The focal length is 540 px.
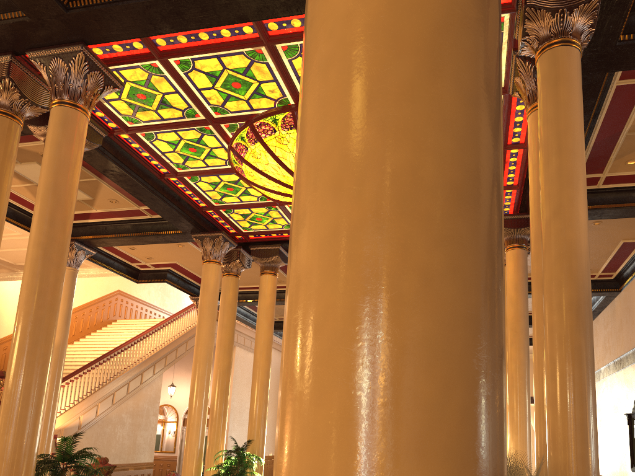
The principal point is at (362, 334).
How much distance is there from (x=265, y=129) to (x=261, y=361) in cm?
478

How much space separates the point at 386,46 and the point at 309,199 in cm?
24

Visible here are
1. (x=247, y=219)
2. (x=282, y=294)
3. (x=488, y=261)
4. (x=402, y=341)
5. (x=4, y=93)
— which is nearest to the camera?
(x=402, y=341)

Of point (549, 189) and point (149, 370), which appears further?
point (149, 370)

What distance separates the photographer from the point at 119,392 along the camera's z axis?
569 inches

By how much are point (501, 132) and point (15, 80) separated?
6.44 metres

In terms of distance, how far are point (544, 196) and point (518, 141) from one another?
3.50 m

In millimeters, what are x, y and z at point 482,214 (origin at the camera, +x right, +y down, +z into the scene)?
(174, -172, 773)

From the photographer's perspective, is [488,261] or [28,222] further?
[28,222]

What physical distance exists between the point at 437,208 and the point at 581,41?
4.75 m

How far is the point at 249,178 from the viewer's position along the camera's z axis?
806 cm

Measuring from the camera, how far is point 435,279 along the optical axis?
28.2 inches

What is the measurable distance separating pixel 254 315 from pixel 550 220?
579 inches

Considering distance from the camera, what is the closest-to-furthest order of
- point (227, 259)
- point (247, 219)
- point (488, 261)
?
point (488, 261), point (247, 219), point (227, 259)

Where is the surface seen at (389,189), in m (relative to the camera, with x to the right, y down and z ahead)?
(0.04, -0.20, 0.74)

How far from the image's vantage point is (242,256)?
10987mm

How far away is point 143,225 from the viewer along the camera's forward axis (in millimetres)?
10447

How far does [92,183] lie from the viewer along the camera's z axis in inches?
353

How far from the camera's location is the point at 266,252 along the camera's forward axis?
10738 millimetres

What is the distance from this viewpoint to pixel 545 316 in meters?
4.12

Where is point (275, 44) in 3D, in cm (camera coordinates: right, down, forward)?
(-92, -301, 560)

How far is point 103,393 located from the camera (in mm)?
13756

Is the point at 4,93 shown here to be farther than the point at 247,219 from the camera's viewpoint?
No
